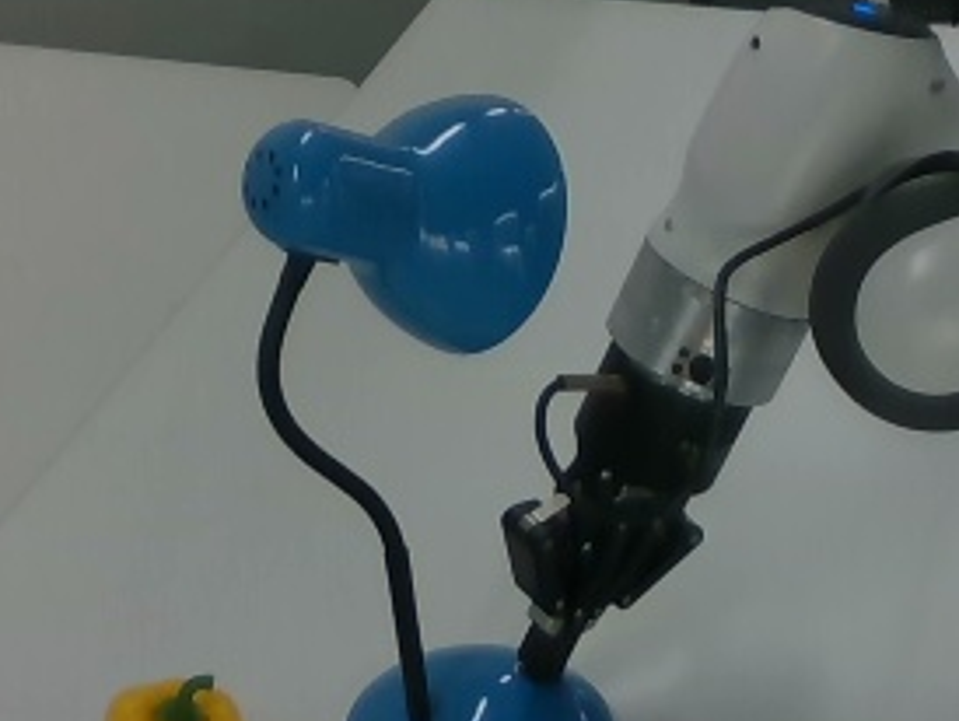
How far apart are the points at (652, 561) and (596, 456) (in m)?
0.10
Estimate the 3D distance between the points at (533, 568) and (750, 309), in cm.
16.1
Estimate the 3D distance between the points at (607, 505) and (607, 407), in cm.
5.0
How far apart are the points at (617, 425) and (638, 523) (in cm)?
6.8
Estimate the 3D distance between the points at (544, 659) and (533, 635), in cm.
1.4
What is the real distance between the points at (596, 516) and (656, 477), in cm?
3.9
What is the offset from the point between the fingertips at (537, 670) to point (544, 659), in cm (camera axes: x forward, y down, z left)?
-1.4, -0.6, -0.3
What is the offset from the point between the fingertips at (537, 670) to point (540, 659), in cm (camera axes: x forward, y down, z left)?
-1.6, -0.6, -0.1
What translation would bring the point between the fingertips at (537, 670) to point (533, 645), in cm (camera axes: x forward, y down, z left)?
-1.8, -1.3, 0.3
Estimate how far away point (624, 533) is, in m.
1.02
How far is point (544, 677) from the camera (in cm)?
107.2
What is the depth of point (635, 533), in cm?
104.1
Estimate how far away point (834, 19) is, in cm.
90.1
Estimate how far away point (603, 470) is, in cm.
99.7
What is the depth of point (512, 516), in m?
1.01
